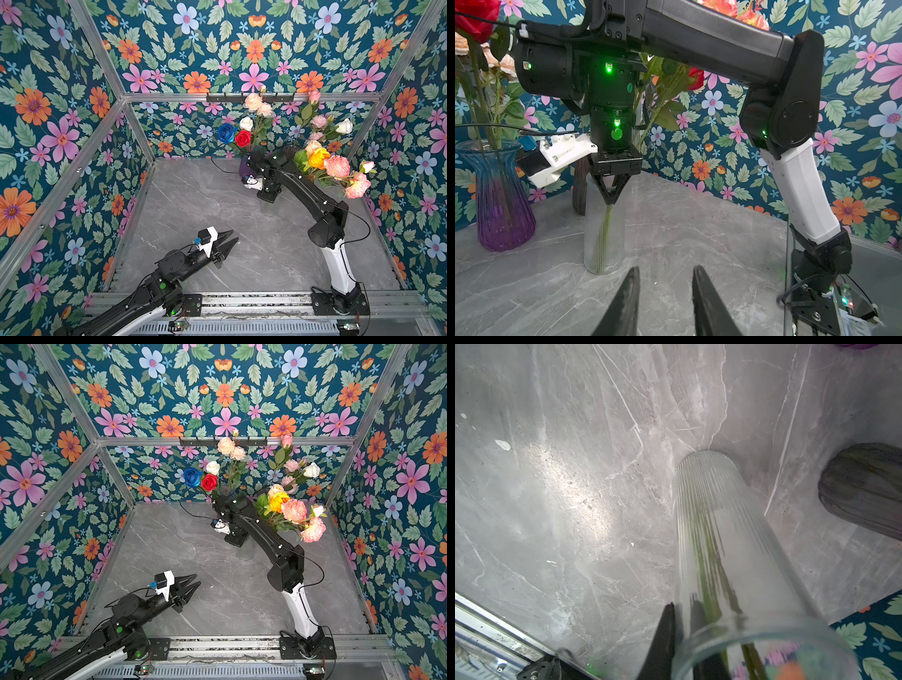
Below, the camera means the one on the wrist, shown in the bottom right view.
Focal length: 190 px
### Please tell me whether the dark vase @ x=880, y=495 or point x=467, y=627 is farther from the camera.
Point x=467, y=627

### Ranking point x=877, y=632 and point x=872, y=488 by distance from the camera, which comes out farther?
Point x=877, y=632

### In this picture, how far from the camera is point x=655, y=624?
36.6 centimetres

### Depth check: is point x=549, y=539 in front of point x=619, y=610 from the camera's point of view?
Yep

### how far between the dark vase @ x=880, y=495 and point x=877, y=632
45.0 centimetres

### In this image, is point x=571, y=429 over 10 centimetres away from the camera?
Yep

### How far off is point x=571, y=429 from point x=872, y=488?
34.9 centimetres

